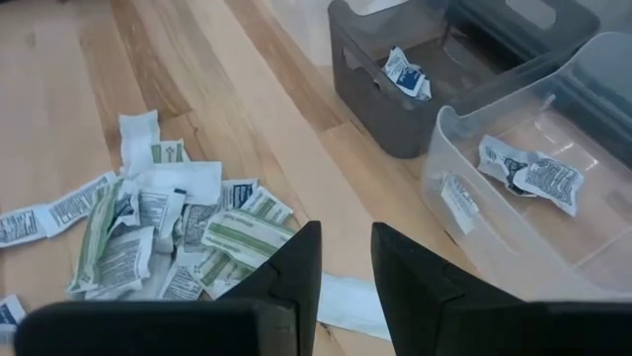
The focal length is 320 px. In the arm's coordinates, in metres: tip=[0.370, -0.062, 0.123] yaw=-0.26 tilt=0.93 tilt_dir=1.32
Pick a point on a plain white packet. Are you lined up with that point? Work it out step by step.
Plain white packet: pixel (350, 307)
Where the gripper would land, going straight down: (333, 307)
Offset right in the image ~ 0.011 m
Offset up in the image ~ 0.000 m
Image right, in the arm's axes = (cos(yaw), sin(yaw)) = (cos(-0.26), sin(-0.26)) = (0.966, -0.257)
Image up, in the arm's axes = (-sin(yaw), cos(yaw)) = (0.257, 0.966)
Move = offset right * image right + offset up * image up = 0.011 * (0.966, -0.257) + 0.000 * (0.257, 0.966) = (0.011, -0.003) m
New position = tip + move = (0.370, -0.062) + (0.011, -0.003) = (0.381, -0.065) m
Distance to move = sqrt(0.011**2 + (-0.003)**2) = 0.011 m
Lined up (within 0.02 m)? 0.011 < 0.02, so yes
